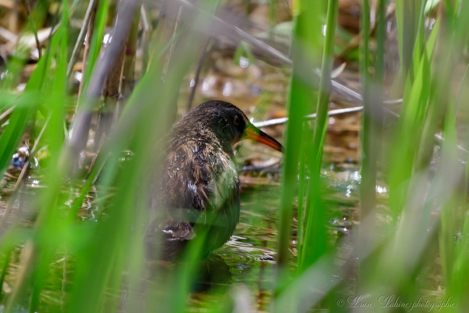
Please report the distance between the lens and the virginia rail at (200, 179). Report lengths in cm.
68.3 cm
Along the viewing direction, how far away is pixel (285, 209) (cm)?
50.6 cm
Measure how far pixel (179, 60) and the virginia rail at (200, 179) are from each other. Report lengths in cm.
21.7 cm
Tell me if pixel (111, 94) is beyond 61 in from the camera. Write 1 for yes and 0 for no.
0
